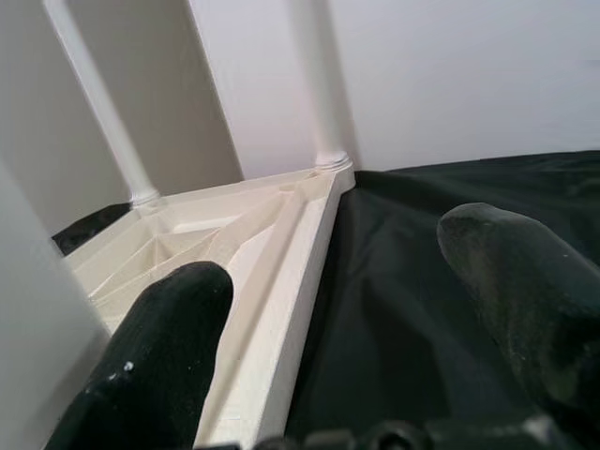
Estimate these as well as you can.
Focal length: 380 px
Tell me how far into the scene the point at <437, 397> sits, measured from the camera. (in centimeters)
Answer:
About 23.4 centimeters.
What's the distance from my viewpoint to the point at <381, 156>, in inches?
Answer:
Looks like 22.7 inches.
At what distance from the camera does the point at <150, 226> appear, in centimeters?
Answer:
Maybe 60.4 centimeters.
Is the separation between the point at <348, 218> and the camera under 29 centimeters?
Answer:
No
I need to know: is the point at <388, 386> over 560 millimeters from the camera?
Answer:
No
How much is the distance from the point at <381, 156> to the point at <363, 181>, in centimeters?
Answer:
Approximately 4.7 centimeters.
